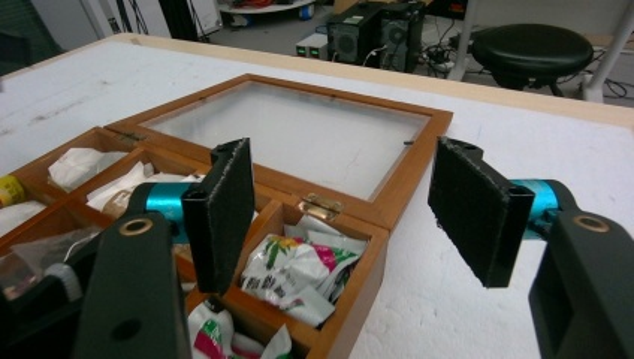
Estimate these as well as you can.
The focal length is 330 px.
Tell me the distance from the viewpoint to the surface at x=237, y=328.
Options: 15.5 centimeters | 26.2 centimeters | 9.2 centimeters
15.5 centimeters
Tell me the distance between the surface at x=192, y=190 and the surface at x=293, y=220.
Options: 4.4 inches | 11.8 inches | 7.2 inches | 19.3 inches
4.4 inches
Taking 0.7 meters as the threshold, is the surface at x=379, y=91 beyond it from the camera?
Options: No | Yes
No
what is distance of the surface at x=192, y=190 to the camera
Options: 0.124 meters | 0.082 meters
0.082 meters
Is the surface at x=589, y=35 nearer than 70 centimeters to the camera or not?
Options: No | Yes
No
